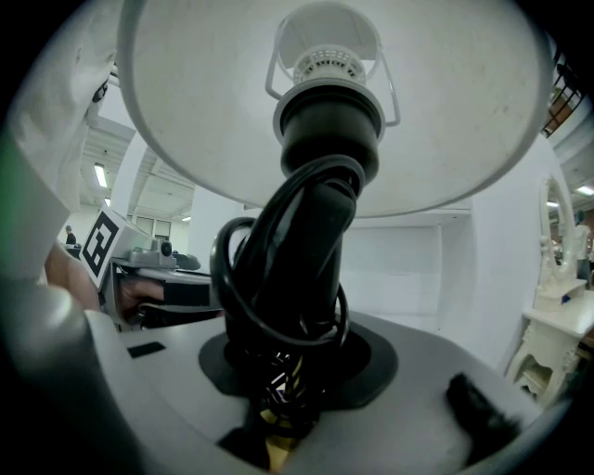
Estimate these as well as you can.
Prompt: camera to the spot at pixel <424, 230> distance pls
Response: about 55.5 cm

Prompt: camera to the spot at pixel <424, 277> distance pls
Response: about 52.7 cm

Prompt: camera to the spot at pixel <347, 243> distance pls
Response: about 71.9 cm

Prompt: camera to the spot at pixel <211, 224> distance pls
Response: about 131.2 cm

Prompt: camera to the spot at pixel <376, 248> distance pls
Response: about 65.3 cm

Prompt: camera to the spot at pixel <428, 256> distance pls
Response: about 53.2 cm

